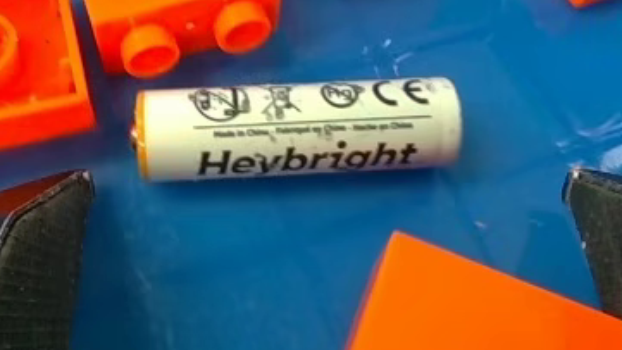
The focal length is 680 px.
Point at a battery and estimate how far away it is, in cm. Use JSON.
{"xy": [202, 133], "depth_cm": 10.1}
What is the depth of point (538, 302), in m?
0.09
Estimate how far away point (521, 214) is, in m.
0.11
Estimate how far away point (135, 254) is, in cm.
10.6
